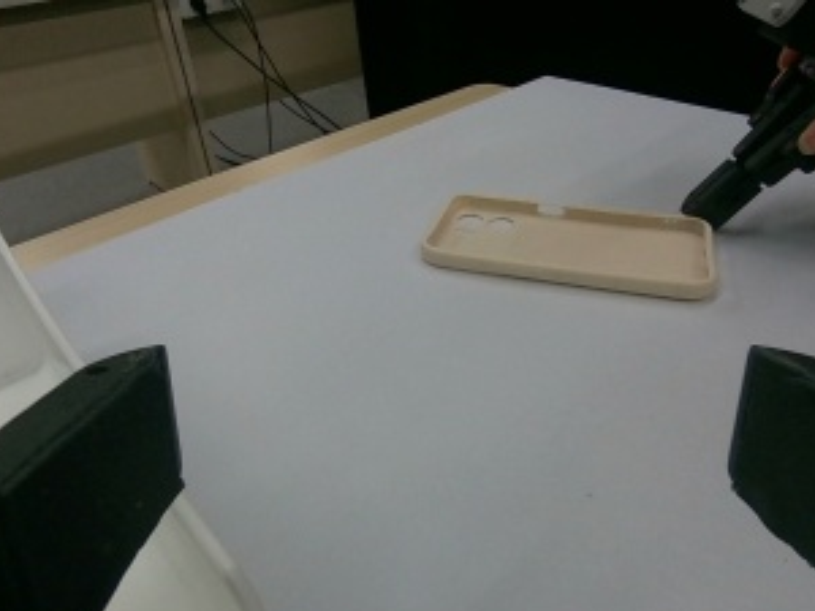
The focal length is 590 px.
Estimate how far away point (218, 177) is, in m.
0.55
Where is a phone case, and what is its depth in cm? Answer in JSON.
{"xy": [604, 251], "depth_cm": 36.7}
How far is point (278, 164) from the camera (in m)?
0.57
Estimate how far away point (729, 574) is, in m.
0.20
